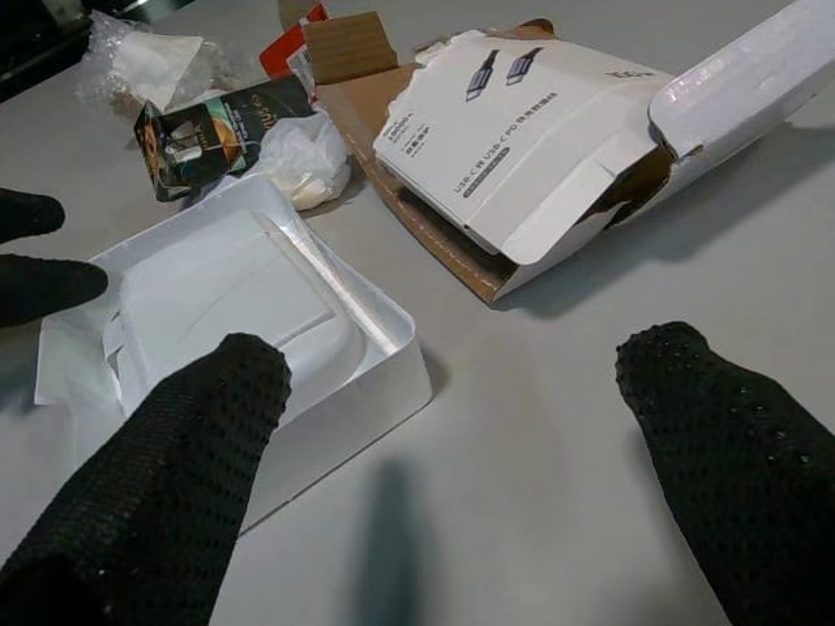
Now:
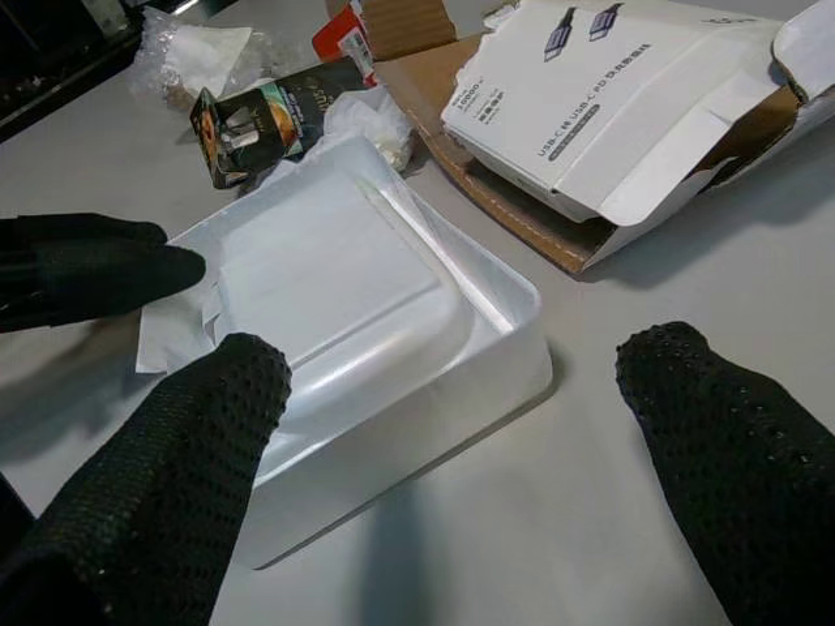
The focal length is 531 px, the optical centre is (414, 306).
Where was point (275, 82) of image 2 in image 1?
[221, 98]
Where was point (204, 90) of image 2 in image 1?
[147, 103]
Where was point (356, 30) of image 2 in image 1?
[305, 48]
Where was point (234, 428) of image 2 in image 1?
on the gripper
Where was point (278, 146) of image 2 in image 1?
[221, 162]
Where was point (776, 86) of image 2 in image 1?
[655, 144]
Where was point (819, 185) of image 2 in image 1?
[705, 228]
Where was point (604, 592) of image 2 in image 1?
[484, 602]
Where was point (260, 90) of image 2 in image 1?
[205, 106]
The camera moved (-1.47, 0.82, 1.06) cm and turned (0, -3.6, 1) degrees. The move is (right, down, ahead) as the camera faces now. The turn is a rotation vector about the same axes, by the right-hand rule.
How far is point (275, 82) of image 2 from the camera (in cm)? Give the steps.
Same point in image 1: (221, 98)
Lens distortion: small
Corrected for the turn = (221, 98) rotated by (0, 3.6, -1) degrees = (254, 105)
Disparity in y = 105 - 82 = 23 px
Pixels from centre = 105 - 306 = -201 px
Depth = (focal length * move down - pixels from centre * move ahead) / disparity = (531 * 0.82 - (-201) * 1.06) / 23 = (435.42 - (-213.06)) / 23 = 648.48 / 23 = 28.2 cm
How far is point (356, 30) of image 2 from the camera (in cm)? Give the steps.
Same point in image 1: (305, 48)
Lens distortion: small
Corrected for the turn = (305, 48) rotated by (0, 3.6, -1) degrees = (335, 52)
Disparity in y = 52 - 30 = 22 px
Pixels from centre = 52 - 306 = -254 px
Depth = (focal length * move down - pixels from centre * move ahead) / disparity = (531 * 0.82 - (-254) * 1.06) / 22 = (435.42 - (-269.24)) / 22 = 704.66 / 22 = 32.0 cm
